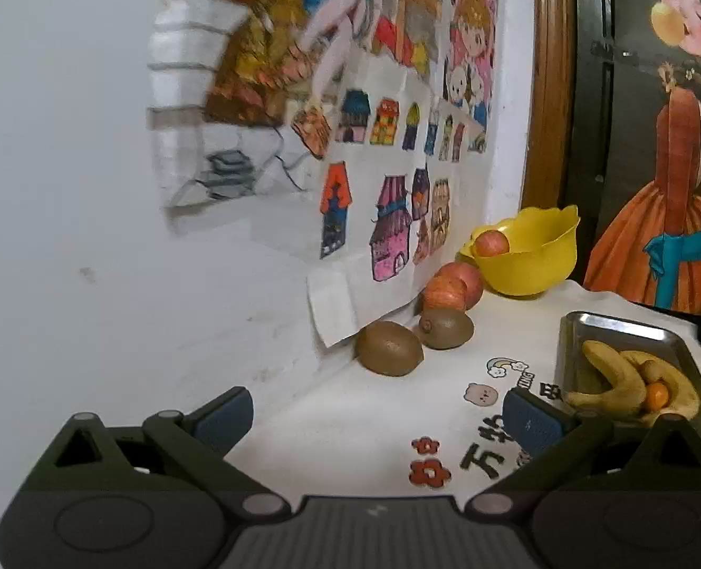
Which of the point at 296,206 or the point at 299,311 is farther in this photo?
the point at 299,311

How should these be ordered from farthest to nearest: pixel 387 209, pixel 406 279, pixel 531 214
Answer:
pixel 531 214
pixel 406 279
pixel 387 209

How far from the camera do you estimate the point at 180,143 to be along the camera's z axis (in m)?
0.188

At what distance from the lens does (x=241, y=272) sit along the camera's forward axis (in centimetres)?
25.5

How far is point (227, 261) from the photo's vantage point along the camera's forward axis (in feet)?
0.795

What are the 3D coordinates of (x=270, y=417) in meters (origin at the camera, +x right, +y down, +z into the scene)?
(-0.066, 0.107, 0.300)

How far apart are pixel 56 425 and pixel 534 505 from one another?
0.215m

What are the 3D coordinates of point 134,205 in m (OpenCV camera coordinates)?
(-0.111, -0.041, 0.177)

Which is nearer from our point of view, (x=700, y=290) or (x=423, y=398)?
(x=423, y=398)

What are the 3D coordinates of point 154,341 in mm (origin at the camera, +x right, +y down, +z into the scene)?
(-114, 32, 205)

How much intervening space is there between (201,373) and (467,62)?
549 mm

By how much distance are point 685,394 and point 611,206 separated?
71.7 centimetres

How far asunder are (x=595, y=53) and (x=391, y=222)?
0.848m

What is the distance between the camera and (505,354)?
43.2 cm

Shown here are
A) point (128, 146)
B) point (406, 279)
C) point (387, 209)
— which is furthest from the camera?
point (406, 279)

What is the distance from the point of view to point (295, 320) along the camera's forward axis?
1.032 ft

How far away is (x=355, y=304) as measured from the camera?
1.226ft

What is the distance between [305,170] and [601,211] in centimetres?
89.4

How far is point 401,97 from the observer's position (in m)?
0.358

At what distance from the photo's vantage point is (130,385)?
19.4 cm

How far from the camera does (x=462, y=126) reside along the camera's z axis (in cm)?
52.9

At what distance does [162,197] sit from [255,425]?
186 millimetres
